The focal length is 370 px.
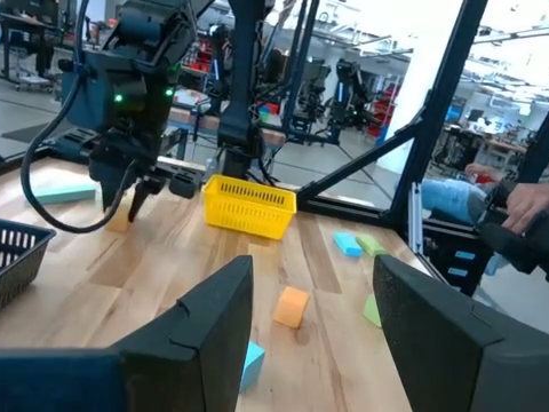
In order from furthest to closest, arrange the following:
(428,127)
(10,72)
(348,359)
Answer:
1. (10,72)
2. (428,127)
3. (348,359)

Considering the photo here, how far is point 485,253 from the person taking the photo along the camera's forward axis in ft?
2.706

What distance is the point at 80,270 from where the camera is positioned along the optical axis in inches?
16.26

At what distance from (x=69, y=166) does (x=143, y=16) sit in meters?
0.402

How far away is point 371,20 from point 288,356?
4.083m

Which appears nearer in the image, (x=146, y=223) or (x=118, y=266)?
(x=118, y=266)

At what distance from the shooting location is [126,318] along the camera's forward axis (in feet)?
1.177

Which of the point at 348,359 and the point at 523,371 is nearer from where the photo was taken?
the point at 523,371

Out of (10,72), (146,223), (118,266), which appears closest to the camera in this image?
(118,266)

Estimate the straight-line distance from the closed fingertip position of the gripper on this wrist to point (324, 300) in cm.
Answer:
37.7

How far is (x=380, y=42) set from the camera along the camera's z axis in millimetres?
3840

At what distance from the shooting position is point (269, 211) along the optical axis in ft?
1.941

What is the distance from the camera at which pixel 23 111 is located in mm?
4068

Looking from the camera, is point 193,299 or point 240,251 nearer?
point 193,299

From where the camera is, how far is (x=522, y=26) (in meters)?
3.787

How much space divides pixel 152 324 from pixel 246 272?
0.029 m

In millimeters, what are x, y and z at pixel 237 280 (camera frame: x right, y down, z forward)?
(-9, 17, 86)

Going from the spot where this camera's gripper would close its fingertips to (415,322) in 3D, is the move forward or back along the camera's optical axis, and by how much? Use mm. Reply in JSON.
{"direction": "back", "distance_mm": 30}

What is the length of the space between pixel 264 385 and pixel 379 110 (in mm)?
4061

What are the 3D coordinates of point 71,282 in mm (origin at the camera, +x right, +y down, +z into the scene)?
(-213, 80, 393)

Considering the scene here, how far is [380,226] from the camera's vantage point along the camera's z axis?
798 millimetres

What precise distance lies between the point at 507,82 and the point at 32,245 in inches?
178.52

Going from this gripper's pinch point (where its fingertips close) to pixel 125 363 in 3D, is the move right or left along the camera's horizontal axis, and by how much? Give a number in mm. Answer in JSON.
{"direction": "left", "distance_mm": 28}

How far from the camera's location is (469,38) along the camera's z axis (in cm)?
67.6

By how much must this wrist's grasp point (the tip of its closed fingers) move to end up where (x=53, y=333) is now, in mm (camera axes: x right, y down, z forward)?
(-204, 90, 212)

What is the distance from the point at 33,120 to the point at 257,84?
4.029 meters

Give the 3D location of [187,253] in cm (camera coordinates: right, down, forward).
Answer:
(-11.8, 6.4, 50.4)
